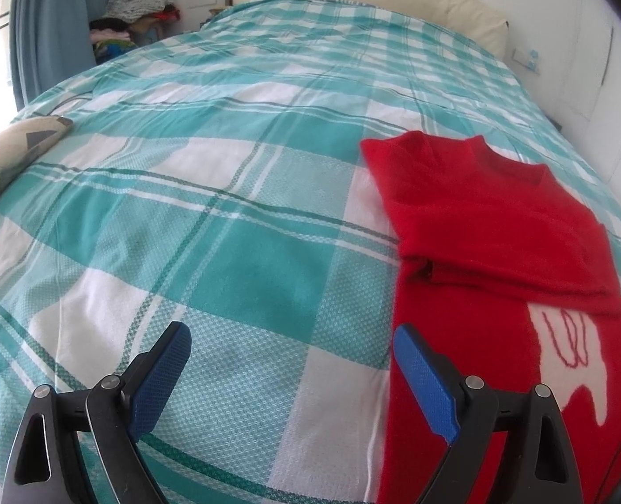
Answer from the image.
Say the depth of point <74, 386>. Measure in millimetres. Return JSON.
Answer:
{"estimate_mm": 85}
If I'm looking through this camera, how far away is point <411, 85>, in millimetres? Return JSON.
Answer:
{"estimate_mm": 447}
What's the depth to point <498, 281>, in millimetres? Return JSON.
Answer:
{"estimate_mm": 157}
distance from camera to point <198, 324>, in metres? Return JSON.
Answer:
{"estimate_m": 0.126}
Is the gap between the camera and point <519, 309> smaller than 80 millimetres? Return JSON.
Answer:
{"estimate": false}
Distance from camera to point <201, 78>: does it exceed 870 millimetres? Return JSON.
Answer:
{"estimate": false}
